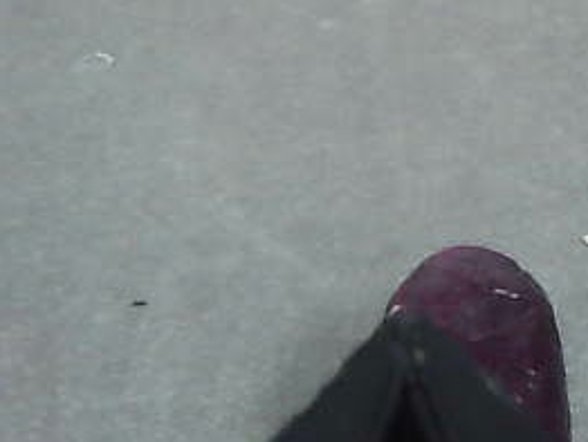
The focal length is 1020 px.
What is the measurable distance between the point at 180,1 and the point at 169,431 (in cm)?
23.8

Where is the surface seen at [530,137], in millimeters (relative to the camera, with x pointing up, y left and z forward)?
(28, -81, 341)

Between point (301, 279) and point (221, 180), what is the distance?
2.33 inches

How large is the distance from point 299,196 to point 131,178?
6.0 centimetres

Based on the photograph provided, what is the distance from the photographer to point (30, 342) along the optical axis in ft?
0.983

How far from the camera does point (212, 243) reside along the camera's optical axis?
0.322 meters

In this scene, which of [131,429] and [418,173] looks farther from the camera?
[418,173]

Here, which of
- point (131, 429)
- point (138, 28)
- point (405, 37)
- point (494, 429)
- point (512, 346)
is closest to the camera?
point (494, 429)

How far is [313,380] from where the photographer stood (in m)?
0.273

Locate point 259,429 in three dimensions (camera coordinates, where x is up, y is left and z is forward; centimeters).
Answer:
(-5.2, 0.8, 26.4)

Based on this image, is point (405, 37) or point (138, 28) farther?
point (138, 28)

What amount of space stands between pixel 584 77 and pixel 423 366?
277 millimetres

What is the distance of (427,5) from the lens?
0.422 metres

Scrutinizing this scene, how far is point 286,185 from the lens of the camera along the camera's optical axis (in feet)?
1.113

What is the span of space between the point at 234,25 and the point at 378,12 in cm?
6.1

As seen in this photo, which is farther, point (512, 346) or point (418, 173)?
point (418, 173)

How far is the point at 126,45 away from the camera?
0.424m

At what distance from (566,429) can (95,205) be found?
17.9 cm

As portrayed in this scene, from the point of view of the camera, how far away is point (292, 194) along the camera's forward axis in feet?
1.102

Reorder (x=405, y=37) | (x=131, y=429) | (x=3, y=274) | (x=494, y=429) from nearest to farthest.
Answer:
(x=494, y=429), (x=131, y=429), (x=3, y=274), (x=405, y=37)

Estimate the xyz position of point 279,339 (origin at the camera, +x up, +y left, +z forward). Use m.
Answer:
(-0.033, 0.004, 0.286)

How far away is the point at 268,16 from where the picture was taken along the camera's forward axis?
1.416 ft

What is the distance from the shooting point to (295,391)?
271mm
